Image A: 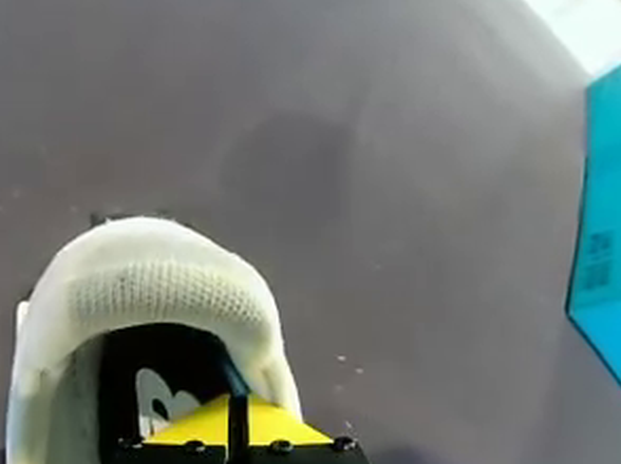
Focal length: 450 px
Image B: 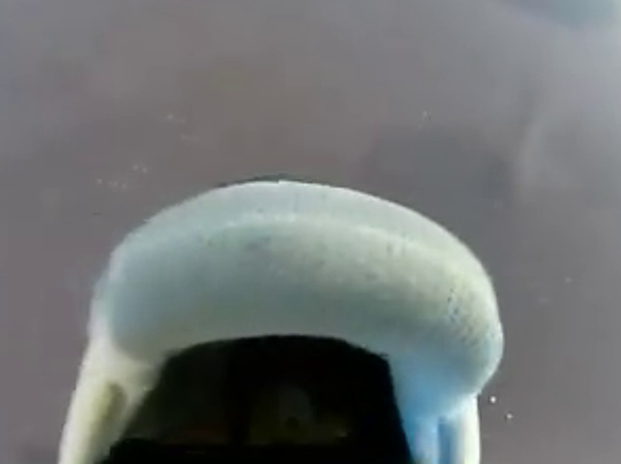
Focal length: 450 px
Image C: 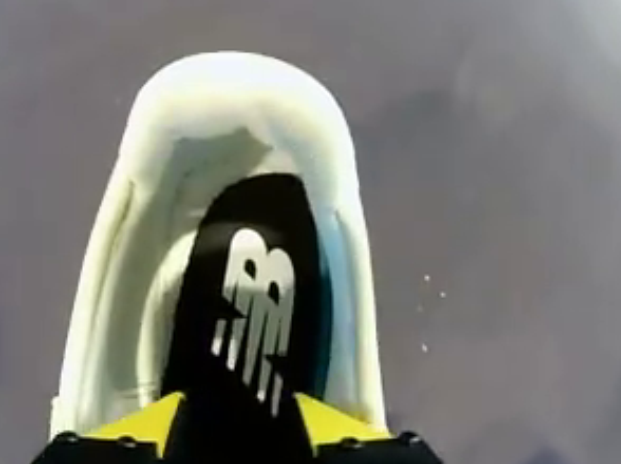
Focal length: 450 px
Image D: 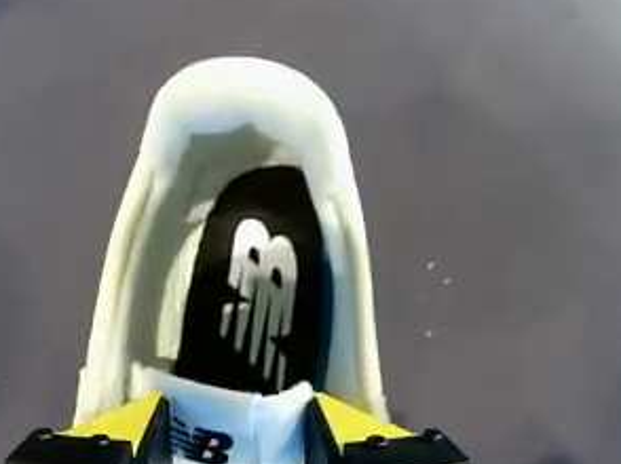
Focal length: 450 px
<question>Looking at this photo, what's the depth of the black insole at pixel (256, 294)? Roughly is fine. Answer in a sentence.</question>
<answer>The distance between the lens and the black insole at pixel (256, 294) is 6 in.</answer>
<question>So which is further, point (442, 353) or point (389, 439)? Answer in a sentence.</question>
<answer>Given point (442, 353) and point (389, 439), the farther one from the lens is point (442, 353).</answer>
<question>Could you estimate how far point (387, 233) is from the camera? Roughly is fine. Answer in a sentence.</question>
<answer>In camera coordinates, point (387, 233) has a depth of 8 in.</answer>
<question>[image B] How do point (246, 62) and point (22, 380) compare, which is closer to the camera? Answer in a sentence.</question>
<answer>The nearer to the camera, of point (246, 62) and point (22, 380), is point (22, 380).</answer>
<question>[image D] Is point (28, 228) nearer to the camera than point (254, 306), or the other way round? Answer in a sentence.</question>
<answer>Of point (254, 306) and point (28, 228), the one in front from the camera's view is point (254, 306).</answer>
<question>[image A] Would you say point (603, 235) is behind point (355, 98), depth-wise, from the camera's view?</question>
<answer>yes</answer>
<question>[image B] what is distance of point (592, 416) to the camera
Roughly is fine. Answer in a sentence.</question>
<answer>Point (592, 416) is at a depth of 7 in.</answer>
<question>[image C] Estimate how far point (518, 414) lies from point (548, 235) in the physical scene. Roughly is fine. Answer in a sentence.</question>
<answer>The actual distance between point (548, 235) and point (518, 414) is close to 4 in.</answer>
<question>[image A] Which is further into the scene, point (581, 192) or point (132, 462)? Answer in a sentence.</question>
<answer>Measured from the camera, the farther of point (581, 192) and point (132, 462) is point (581, 192).</answer>
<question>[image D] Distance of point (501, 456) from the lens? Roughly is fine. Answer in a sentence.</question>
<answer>The z-distance from the camera to point (501, 456) is 8 in.</answer>
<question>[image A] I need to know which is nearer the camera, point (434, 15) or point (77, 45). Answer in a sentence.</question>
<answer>Looking at point (434, 15) and point (77, 45), what sits nearer the lens is point (77, 45).</answer>
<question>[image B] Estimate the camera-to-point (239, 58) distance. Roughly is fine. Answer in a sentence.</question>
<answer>Point (239, 58) sits 7 in from the camera.</answer>
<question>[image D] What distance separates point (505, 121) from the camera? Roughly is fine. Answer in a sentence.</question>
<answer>The camera is separated from point (505, 121) by 9 in.</answer>
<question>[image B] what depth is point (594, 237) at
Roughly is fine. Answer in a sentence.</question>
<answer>Seen from the camera, point (594, 237) lies at a depth of 8 in.</answer>
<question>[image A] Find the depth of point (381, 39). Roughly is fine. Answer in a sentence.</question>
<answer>Along the camera's viewing axis, point (381, 39) is 11 in out.</answer>
